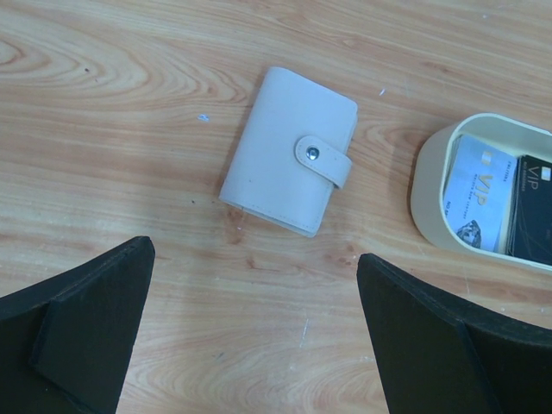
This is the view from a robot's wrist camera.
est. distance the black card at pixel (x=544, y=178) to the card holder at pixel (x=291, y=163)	0.225 meters
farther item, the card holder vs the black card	the black card
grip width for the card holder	0.081 meters
